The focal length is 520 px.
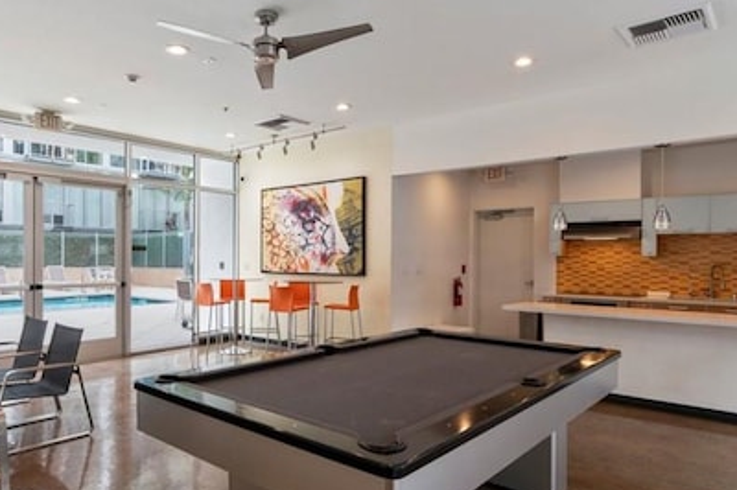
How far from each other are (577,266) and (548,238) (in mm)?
491

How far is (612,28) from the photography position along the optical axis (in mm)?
4128

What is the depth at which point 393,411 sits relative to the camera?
2.19 meters

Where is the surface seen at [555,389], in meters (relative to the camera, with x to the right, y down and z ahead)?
(0.83, 0.66, 2.51)

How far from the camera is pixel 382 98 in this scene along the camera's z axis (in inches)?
226

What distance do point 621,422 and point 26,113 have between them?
708 centimetres

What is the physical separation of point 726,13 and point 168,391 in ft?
14.5

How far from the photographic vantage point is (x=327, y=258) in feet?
25.1

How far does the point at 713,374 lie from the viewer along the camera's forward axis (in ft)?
16.7

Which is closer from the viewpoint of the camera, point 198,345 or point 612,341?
point 612,341

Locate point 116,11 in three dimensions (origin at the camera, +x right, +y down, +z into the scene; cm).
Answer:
(-176, -162, 342)

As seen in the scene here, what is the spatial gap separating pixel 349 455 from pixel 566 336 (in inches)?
189

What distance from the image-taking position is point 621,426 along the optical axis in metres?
4.76

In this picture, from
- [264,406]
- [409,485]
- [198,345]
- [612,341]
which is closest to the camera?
[409,485]

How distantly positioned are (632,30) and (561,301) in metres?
3.49

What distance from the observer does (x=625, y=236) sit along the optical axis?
6.23 metres

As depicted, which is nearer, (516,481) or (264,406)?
(264,406)

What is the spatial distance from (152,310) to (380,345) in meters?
5.75

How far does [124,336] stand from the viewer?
6762mm

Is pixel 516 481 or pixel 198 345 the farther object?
pixel 198 345

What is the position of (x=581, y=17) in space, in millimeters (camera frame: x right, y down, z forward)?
(1460, -1601, 3913)

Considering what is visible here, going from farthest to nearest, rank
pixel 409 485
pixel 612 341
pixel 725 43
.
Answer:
pixel 612 341 → pixel 725 43 → pixel 409 485

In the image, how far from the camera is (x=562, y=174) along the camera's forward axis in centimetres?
680
